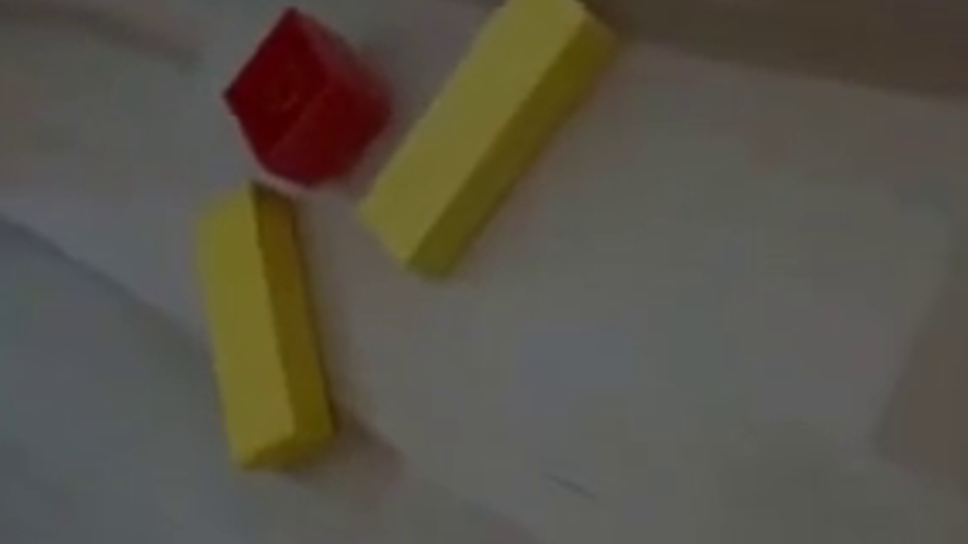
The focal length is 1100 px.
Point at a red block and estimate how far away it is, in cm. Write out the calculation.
Position in the image: (303, 93)
Endpoints: (249, 63), (366, 151)
Apparent span = sqrt((366 - 249)^2 + (151 - 63)^2) = 146 px
Physical span: about 3.8 cm
Depth = focal length * physical span / apparent span = 1100 * 3.8 / 146 = 28.6 cm
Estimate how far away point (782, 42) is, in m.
0.228
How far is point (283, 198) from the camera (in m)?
0.305
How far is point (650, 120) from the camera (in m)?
0.244
